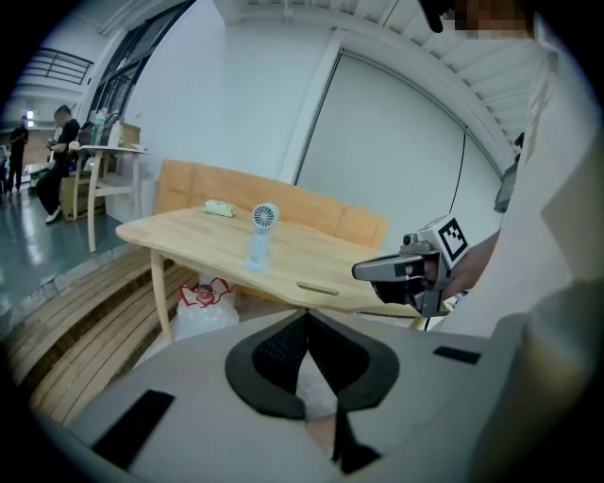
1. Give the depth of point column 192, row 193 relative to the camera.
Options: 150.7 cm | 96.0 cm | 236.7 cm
96.0 cm
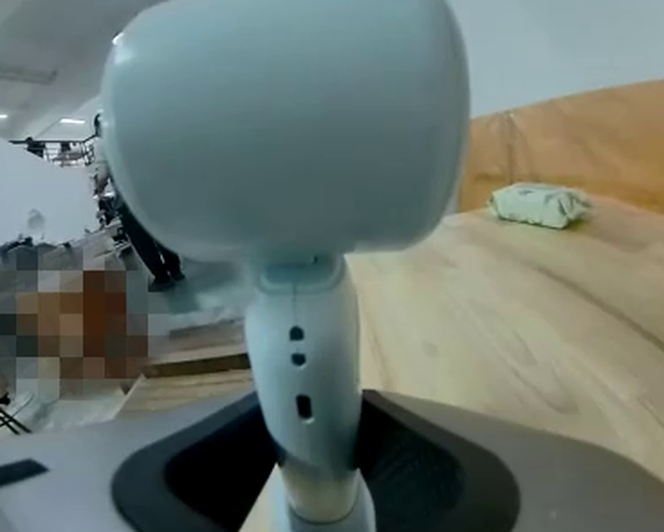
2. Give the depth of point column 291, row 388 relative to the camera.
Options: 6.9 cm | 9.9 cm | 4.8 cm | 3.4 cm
6.9 cm
